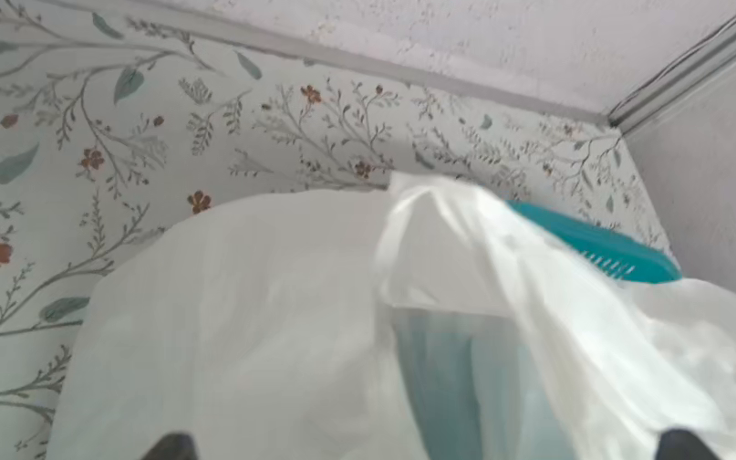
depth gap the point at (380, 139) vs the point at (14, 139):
161 mm
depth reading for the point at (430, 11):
583 mm
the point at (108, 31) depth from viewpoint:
439 mm
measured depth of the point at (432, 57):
645 mm
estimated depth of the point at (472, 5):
589 mm
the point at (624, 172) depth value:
747 mm
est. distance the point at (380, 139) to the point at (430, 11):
142 mm
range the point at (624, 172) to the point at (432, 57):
296 mm
